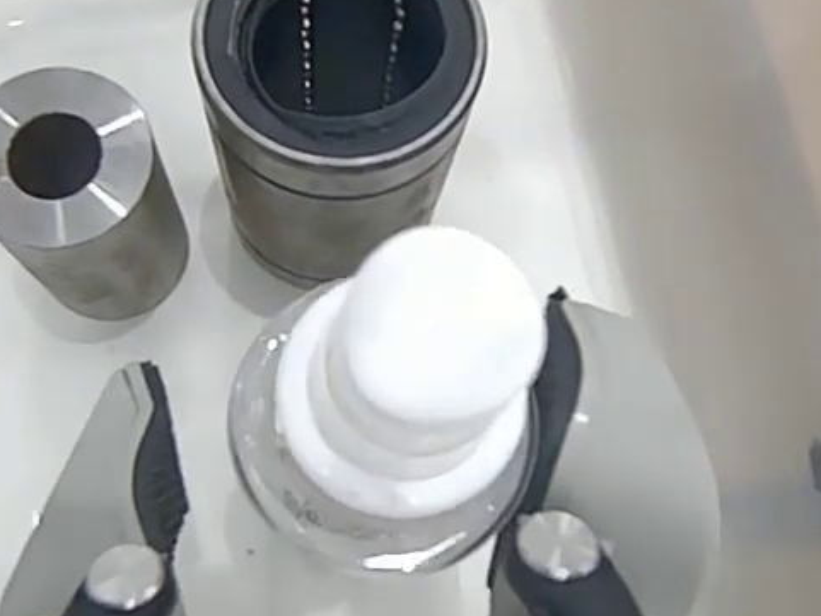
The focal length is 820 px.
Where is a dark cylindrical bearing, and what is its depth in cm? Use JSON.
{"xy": [337, 41], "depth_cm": 15.8}
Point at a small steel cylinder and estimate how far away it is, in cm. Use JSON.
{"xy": [55, 159], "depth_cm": 16.2}
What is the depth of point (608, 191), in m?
0.211
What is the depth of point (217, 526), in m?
0.191
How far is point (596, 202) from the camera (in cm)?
21.2
